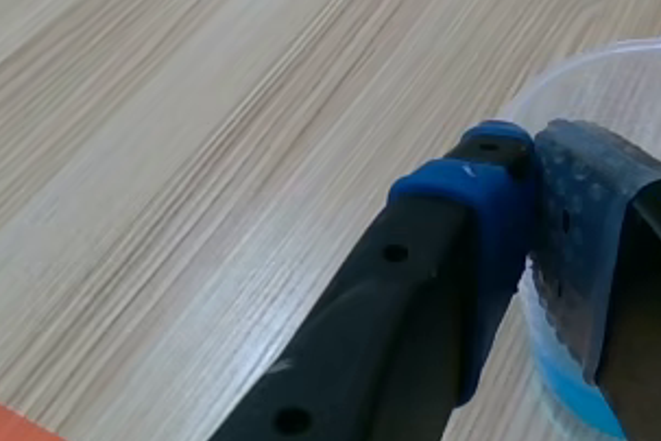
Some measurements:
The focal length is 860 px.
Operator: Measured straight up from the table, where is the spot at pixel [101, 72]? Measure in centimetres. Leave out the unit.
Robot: 0.0
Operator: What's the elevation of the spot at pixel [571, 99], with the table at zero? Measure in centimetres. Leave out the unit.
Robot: 7.7
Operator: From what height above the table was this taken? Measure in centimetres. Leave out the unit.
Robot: 24.1
